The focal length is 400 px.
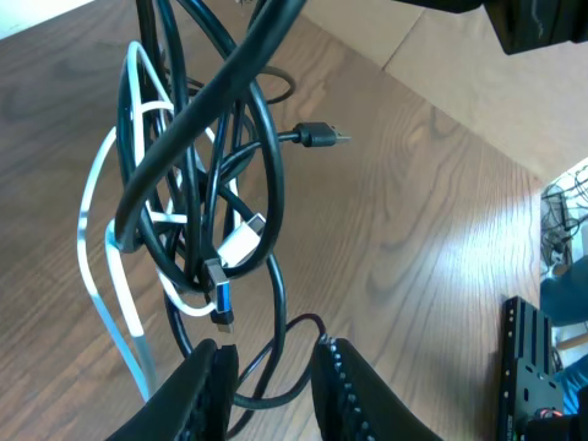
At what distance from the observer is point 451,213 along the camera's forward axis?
2.115 ft

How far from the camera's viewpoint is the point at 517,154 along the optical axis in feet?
2.67

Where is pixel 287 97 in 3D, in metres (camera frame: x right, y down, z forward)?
(-0.012, -0.194, 0.627)

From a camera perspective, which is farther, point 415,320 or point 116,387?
point 415,320

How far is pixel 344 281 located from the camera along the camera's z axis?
487 mm

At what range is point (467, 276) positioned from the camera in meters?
0.58

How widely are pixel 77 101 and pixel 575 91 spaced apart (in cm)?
78.5

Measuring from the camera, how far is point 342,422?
0.255 ft

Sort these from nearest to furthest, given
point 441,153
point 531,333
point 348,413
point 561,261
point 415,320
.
1. point 348,413
2. point 415,320
3. point 531,333
4. point 441,153
5. point 561,261

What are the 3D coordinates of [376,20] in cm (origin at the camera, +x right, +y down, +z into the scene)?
(15.3, -37.4, 74.7)

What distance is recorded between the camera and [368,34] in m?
0.77

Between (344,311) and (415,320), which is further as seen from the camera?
(415,320)

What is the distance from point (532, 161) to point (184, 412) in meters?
0.91

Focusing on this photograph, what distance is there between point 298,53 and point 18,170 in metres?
0.50

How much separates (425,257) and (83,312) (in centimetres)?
43.4

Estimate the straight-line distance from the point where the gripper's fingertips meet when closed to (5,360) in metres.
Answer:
0.32

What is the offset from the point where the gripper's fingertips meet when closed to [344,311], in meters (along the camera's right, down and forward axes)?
(0.063, 0.072, 0.369)

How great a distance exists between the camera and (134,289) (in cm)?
37.6

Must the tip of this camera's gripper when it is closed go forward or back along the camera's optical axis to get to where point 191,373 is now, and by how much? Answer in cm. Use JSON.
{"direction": "back", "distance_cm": 2.3}

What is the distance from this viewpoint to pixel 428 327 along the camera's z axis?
50.3 centimetres

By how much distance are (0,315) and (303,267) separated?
29.9 cm

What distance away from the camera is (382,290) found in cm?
50.3

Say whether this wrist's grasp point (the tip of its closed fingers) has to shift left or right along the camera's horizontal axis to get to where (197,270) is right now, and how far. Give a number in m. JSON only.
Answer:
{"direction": "left", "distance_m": 0.028}

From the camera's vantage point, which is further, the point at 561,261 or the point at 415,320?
the point at 561,261

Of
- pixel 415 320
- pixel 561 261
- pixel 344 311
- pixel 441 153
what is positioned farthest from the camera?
pixel 561 261

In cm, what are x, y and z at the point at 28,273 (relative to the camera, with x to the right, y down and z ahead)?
(-23.9, 4.8, 34.4)

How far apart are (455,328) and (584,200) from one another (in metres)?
2.92
